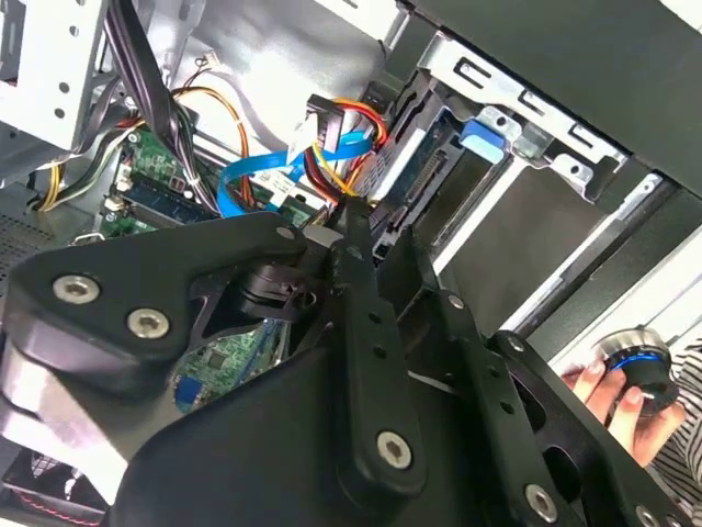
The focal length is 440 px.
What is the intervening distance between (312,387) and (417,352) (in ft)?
0.15

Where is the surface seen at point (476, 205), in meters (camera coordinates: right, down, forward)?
(0.053, -0.023, 0.180)

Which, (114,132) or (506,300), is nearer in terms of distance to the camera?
(506,300)

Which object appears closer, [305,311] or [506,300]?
[305,311]

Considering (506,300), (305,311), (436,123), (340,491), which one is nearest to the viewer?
(340,491)

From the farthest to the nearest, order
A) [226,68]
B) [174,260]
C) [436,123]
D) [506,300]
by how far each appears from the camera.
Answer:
[226,68] > [506,300] > [436,123] > [174,260]

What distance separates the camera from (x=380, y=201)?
18.6 cm

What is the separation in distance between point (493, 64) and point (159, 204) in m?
0.25

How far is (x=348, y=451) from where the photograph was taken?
0.200ft

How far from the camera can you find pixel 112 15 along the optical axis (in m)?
0.17

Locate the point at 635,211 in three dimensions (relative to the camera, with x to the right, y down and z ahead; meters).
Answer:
(0.108, -0.019, 0.162)

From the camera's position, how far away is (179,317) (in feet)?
0.23

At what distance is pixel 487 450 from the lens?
2.88 inches

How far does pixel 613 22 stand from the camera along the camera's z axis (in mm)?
127

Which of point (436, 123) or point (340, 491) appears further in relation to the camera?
point (436, 123)

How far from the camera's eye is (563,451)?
0.314 ft

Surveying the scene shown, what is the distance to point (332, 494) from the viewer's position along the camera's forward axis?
2.38 inches

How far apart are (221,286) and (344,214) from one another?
59 millimetres

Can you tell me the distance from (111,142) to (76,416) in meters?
0.29

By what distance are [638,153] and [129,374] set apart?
0.16 metres

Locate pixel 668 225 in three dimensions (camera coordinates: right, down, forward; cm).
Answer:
(11.8, -1.3, 15.9)

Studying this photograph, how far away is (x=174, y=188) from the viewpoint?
1.053 feet

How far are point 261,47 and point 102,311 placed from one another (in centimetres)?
27.2
